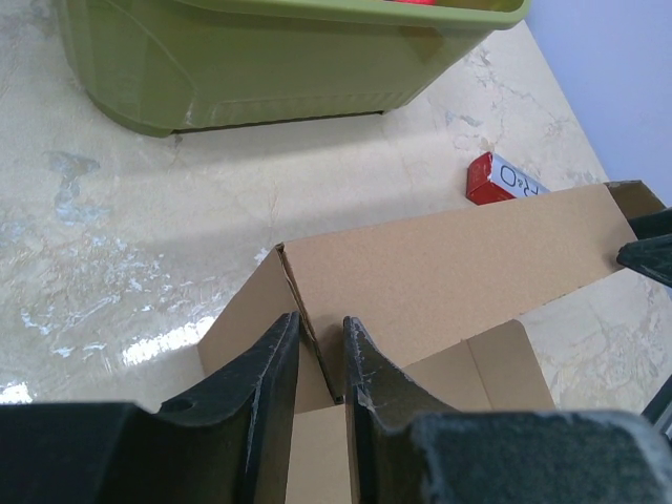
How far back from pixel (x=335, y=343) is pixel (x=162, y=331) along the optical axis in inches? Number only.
5.7
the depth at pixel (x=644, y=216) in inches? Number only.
12.0
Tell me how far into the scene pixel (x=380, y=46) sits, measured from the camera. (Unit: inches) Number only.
11.9
